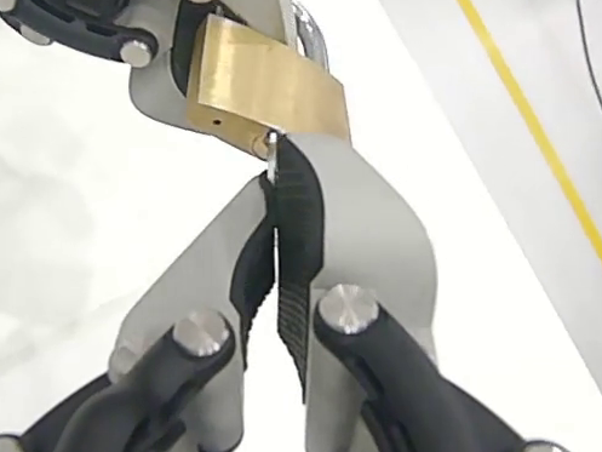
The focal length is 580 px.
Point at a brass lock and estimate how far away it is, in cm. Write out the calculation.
Position in the image: (267, 93)
Edges: (192, 66), (350, 131)
Size in the image = sqrt((350 - 192)^2 + (131 - 66)^2) = 171 px
True size ≈ 4.4 cm
Depth = focal length * true size / size in the image = 580 * 4.4 / 171 = 14.9 cm
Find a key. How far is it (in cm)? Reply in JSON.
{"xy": [259, 141], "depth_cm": 14.8}
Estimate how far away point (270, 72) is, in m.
0.15
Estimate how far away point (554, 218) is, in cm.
206.1
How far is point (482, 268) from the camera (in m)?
0.48
